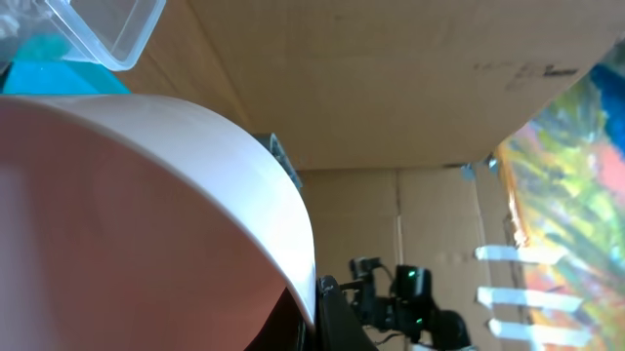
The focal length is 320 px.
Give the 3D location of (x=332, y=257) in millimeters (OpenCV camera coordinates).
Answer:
(70, 292, 1140)

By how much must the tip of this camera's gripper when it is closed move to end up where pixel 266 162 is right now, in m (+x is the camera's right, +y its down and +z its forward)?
(-0.013, -0.038, 0.002)

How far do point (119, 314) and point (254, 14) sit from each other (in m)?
0.525

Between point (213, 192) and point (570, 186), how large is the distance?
58.41 inches

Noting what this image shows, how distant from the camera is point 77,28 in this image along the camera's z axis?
0.524 ft

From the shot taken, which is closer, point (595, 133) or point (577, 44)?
point (577, 44)

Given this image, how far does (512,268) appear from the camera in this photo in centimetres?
110.6

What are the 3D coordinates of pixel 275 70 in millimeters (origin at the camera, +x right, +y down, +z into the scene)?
(-79, -226, 676)

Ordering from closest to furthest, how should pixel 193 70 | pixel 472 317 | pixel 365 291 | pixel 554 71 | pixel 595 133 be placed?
pixel 193 70
pixel 365 291
pixel 554 71
pixel 472 317
pixel 595 133

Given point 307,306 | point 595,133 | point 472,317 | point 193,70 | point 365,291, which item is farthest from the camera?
point 595,133

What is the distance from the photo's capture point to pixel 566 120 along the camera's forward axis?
125.1 centimetres

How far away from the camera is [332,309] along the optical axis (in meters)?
0.070

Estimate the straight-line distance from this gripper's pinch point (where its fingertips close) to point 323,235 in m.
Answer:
1.083

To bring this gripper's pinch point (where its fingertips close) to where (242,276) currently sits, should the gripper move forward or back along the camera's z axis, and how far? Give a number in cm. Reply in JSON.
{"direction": "forward", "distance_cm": 4.0}

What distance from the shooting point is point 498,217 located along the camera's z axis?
1152 mm

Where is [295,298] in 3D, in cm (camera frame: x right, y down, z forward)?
(-0.4, 2.6, 6.8)

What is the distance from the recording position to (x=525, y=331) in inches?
41.56

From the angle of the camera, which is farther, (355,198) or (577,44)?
(355,198)

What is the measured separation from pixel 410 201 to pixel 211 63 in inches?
34.01

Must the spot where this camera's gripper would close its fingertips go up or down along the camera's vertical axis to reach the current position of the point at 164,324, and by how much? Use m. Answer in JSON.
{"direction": "down", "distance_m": 0.032}

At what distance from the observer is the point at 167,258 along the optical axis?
0.138m

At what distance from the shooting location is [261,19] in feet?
1.791

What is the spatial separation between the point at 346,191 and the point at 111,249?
108.6 cm

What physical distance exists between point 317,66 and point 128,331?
612 mm

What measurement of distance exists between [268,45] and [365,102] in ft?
0.960

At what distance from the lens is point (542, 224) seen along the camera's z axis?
114.4cm
